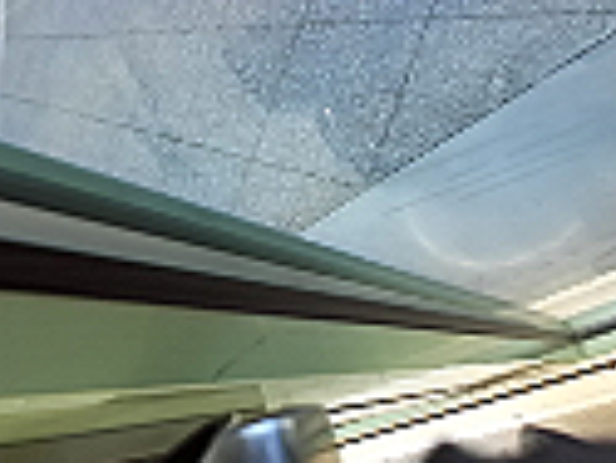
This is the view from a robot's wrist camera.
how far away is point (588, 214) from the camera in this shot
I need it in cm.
Approximately 89.2 cm
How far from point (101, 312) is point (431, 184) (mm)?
Approximately 1021 mm
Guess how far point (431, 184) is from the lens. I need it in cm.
Approximately 108.9 cm
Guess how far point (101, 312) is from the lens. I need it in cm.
Approximately 14.9 cm
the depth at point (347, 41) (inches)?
Approximately 48.7 in
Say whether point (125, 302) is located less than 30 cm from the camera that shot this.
Yep
